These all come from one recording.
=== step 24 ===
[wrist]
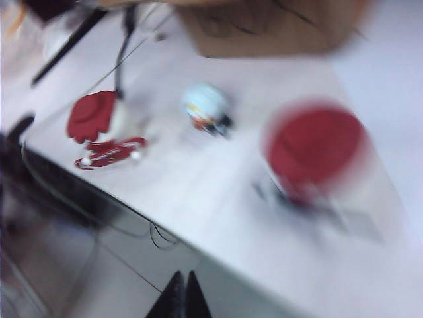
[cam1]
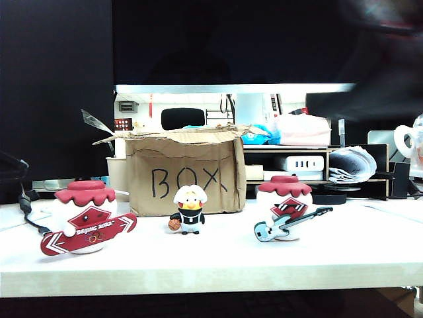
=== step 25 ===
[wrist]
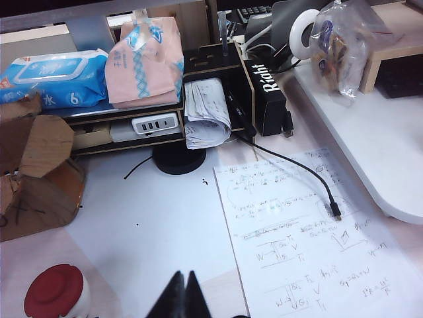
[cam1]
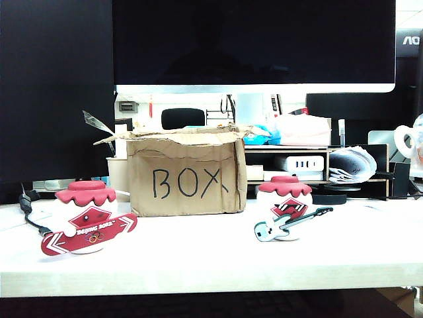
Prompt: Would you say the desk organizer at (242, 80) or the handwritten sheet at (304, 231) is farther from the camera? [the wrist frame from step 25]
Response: The desk organizer, it's more distant.

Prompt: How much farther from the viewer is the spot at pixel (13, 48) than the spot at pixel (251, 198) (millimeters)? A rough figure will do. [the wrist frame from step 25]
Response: It's 144 mm farther away.

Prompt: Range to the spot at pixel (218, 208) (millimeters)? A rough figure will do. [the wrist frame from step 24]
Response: The camera is 266 mm from the spot at pixel (218, 208).

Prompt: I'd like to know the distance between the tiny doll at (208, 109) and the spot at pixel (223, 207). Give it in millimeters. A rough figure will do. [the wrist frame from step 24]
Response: Straight line: 91 mm.

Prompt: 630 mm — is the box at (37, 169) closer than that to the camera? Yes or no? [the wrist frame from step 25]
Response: Yes

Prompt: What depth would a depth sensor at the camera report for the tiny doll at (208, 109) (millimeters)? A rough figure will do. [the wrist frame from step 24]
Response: 281 mm or so.

